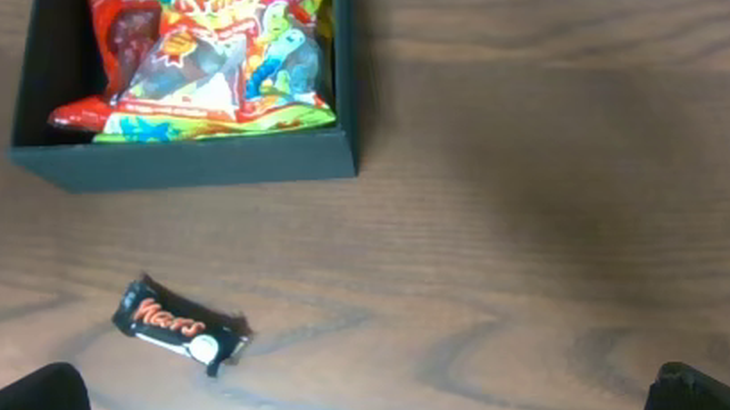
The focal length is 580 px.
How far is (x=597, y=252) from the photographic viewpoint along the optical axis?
1.208 ft

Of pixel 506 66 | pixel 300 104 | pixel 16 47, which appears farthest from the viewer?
pixel 16 47

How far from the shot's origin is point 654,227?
37.0 centimetres

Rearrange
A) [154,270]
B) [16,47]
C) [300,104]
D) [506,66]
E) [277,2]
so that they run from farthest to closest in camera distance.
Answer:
1. [16,47]
2. [506,66]
3. [154,270]
4. [277,2]
5. [300,104]

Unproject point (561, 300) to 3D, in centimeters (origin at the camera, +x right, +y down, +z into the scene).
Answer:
(12.2, 5.9, 36.1)

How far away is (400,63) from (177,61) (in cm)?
15.5

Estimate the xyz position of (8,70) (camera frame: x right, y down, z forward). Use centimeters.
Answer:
(-27.2, -10.3, 43.6)

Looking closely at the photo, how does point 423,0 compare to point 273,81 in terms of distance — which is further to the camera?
point 423,0

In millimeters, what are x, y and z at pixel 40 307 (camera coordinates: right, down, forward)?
(-216, 68, 382)

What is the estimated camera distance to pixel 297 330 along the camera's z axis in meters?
0.367

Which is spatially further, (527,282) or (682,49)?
(682,49)

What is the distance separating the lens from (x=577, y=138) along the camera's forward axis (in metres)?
0.391

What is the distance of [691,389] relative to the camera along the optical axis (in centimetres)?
8.2

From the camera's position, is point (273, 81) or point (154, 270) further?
point (154, 270)

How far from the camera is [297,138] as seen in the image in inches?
13.02

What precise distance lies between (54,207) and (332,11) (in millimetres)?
235

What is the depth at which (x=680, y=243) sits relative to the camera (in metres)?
0.366

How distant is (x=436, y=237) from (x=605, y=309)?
0.370 feet

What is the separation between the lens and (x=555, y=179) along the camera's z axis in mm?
383

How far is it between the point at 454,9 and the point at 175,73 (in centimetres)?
20.7

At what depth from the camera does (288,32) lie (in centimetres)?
35.0

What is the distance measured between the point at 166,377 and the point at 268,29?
0.742 feet
